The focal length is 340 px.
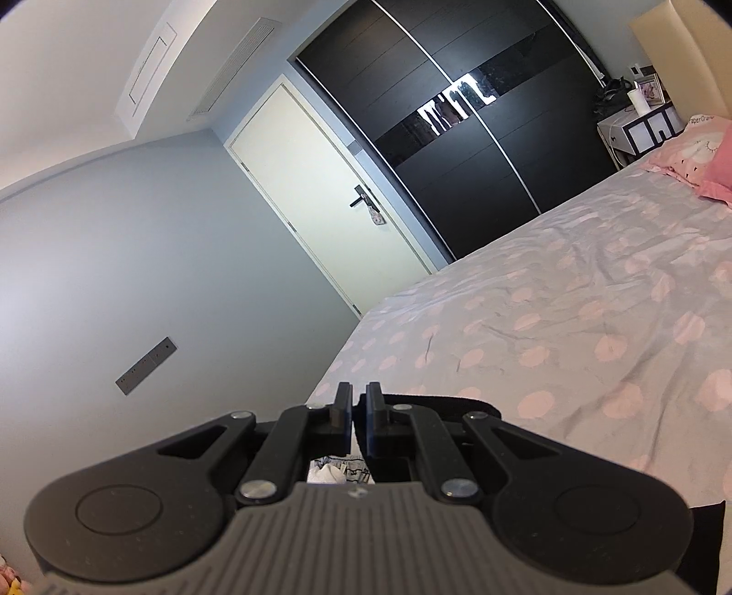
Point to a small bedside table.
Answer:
(636, 128)

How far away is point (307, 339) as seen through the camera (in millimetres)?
2507

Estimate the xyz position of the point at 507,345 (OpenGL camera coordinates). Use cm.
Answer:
(34.8, -8.7, -76.7)

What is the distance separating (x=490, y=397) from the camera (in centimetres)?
66.0

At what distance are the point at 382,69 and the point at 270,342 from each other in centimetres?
204.5

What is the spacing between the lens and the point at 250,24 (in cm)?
155.5

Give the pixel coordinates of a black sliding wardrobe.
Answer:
(458,128)

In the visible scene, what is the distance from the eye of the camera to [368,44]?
187.3 cm

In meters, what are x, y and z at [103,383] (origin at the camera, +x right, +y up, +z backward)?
(-1.315, -0.378, -1.354)

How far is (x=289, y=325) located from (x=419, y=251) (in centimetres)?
110.3

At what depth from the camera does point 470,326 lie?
0.97m

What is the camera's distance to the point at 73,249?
1.43 meters

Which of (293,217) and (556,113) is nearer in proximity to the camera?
(556,113)

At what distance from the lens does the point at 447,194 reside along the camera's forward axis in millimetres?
2291

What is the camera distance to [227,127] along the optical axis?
99.07 inches

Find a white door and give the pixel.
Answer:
[330,206]

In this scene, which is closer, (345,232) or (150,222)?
(150,222)

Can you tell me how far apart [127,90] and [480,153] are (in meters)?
2.51

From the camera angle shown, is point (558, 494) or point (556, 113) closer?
point (558, 494)

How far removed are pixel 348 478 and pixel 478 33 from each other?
2.46 metres
